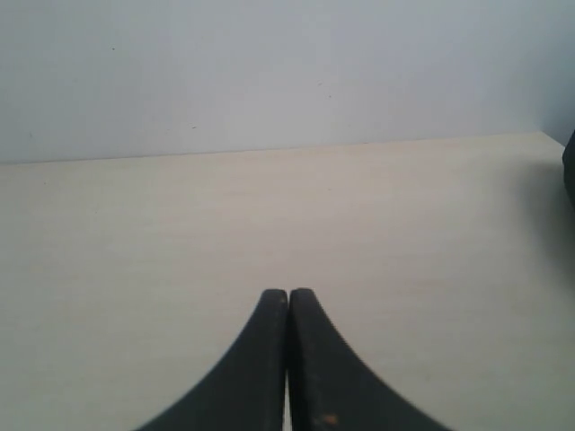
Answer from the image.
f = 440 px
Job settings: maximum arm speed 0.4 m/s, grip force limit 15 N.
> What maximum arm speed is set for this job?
The maximum arm speed is set to 0.4 m/s.
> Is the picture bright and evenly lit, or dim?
The picture is fairly dim, with soft, muted light and darker corners.
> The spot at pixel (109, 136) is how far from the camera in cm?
approx. 66.0 cm
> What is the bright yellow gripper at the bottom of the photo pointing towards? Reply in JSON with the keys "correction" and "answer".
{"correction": "The gripper at the bottom is black, not bright yellow.", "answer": "It points towards the empty middle of the beige surface."}
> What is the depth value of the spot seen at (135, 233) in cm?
approx. 49.7 cm
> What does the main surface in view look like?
It is a broad, flat, plain beige surface that meets a pale grey-blue area at the back.
